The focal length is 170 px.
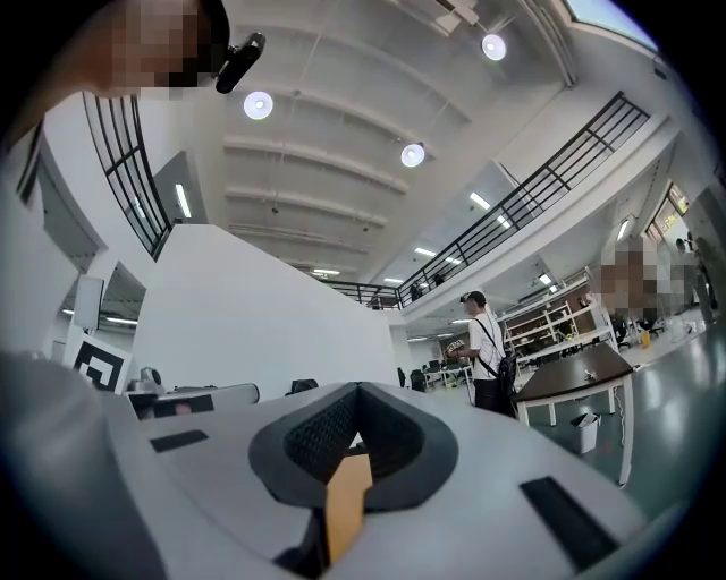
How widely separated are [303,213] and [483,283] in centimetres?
544.2

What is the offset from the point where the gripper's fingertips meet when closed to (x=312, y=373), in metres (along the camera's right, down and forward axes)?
(-0.641, 1.003, 2.064)

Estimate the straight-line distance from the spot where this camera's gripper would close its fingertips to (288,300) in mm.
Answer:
2574

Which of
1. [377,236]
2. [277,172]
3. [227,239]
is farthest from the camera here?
[377,236]

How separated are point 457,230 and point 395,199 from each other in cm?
254.0

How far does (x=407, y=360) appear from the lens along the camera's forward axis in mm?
5919

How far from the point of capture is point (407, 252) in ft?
21.018

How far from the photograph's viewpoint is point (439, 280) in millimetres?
5012

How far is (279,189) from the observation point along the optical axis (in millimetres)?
4370

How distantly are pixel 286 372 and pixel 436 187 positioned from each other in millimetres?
5633

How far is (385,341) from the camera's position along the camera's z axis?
9.917ft

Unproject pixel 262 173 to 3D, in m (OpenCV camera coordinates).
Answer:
(-2.728, -3.407, 3.820)

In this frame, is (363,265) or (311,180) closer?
(311,180)

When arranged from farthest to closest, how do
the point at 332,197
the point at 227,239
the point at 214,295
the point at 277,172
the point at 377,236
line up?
the point at 377,236 > the point at 332,197 > the point at 277,172 > the point at 227,239 > the point at 214,295

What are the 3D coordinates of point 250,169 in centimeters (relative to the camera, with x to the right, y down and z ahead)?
(-302.3, -347.3, 359.9)

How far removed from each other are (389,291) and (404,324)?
1345mm

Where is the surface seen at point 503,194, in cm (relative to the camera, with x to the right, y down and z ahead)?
(454.5, -323.4, 405.7)

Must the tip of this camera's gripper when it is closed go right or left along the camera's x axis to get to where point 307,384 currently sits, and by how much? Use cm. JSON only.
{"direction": "left", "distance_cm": 35.2}

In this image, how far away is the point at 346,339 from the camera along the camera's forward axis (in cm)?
266.4

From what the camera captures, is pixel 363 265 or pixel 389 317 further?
pixel 363 265

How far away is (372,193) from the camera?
5030mm

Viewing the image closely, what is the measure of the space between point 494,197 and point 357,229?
4.796 metres

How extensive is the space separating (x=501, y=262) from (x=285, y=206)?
5880 millimetres

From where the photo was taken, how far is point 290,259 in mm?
6763

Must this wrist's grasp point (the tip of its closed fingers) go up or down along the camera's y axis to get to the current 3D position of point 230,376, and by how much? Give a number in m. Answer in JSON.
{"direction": "down", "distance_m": 0.912}

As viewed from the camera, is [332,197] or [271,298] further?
[332,197]

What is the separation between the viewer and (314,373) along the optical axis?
2.188 metres
